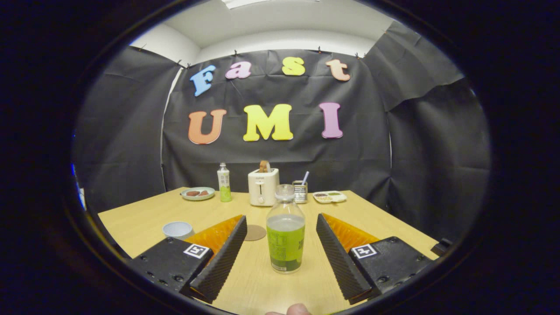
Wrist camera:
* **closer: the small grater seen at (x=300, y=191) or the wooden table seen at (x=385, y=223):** wooden table
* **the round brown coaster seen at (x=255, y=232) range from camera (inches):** 13.6
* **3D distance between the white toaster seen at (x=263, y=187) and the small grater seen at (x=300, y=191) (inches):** 6.8
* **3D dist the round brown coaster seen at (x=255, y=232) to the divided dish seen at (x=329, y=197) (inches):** 15.7
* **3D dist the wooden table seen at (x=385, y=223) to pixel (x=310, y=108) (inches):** 34.6
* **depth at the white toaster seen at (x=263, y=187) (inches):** 22.6
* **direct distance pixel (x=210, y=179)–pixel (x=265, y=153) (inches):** 17.7
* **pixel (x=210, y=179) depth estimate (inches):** 34.8
